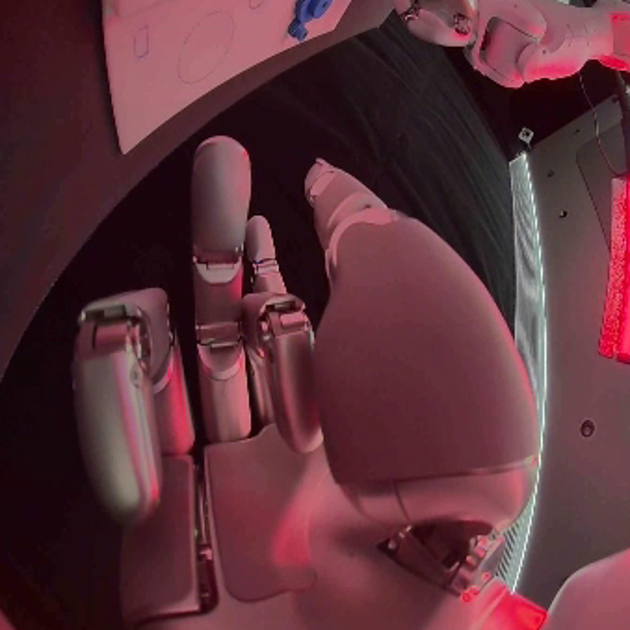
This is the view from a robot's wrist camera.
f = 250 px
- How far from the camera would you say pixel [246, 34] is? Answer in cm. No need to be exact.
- 18 centimeters
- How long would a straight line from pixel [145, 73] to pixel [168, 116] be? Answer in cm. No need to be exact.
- 6 centimeters
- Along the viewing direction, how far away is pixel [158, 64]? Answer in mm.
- 129 millimeters
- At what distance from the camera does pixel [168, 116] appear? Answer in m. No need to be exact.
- 0.19 meters
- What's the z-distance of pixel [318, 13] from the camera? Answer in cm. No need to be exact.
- 21 centimeters
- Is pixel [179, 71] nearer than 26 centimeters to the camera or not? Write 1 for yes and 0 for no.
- 1
